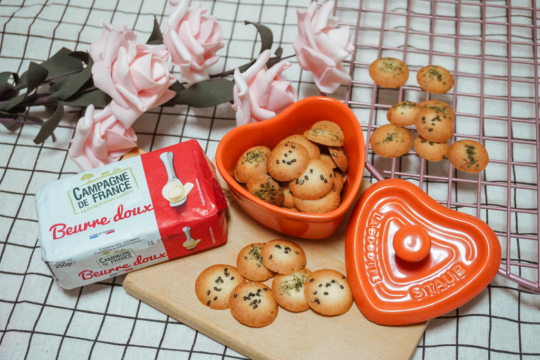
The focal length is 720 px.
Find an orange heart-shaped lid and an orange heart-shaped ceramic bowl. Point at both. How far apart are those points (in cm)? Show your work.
Orange heart-shaped lid: pixel (415, 254), depth ≈ 41.9 cm
Orange heart-shaped ceramic bowl: pixel (275, 135), depth ≈ 46.0 cm
Gap across the image ≈ 10.9 cm
Depth gap = 46.0 − 41.9 = 4.1 cm
Total distance = √(gap across the image² + depth gap²) = √(10.9² + 4.1²) = 11.6 cm
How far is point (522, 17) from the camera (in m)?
0.569
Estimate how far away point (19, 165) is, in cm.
52.3
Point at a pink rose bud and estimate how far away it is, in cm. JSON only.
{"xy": [133, 76], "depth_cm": 45.1}
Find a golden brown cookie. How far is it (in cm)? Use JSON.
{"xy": [217, 285], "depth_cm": 44.3}
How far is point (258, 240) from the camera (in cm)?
46.3
